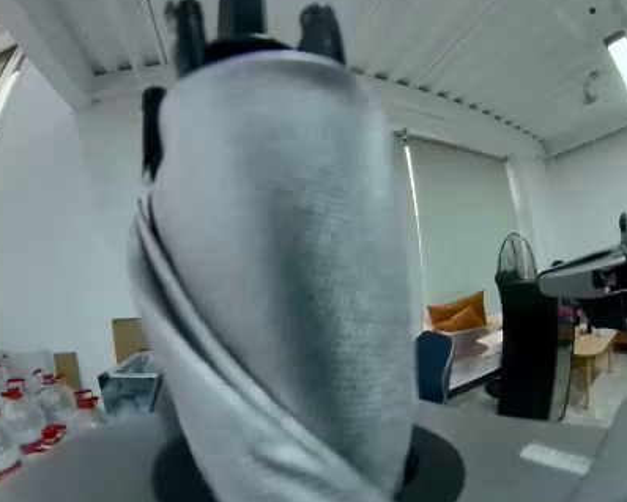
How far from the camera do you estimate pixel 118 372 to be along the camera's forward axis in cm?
85.1

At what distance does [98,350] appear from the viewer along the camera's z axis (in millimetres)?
1153

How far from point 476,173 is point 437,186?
29.71 inches

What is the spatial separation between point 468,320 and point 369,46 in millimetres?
2338

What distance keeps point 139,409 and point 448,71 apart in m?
3.275

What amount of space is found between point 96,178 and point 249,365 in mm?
2040

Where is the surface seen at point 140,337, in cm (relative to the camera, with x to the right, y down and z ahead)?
(-106.7, 52.7, 121.9)

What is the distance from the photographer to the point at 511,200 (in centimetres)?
262.2

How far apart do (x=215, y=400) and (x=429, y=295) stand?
2.316 m

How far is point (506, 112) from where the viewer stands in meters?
2.245

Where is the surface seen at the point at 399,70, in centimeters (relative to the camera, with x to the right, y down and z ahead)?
(77.5, -164.2, 181.7)

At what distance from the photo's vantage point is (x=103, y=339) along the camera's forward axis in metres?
1.175

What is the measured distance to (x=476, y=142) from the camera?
2.462 metres

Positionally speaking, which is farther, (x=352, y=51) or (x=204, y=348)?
(x=352, y=51)

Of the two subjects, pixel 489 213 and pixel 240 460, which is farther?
pixel 489 213

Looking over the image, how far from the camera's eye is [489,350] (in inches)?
73.42

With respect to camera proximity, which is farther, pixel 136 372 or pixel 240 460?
pixel 136 372

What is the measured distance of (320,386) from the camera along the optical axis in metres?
0.043

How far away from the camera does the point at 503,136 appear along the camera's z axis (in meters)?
2.474

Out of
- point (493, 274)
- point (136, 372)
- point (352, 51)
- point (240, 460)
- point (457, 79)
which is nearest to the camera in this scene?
point (240, 460)

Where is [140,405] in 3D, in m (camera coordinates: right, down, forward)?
(-0.753, 0.668, 0.777)

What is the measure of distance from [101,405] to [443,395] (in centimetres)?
168.7

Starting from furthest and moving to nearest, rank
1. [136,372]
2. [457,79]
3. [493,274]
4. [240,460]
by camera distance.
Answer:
[493,274] → [457,79] → [136,372] → [240,460]
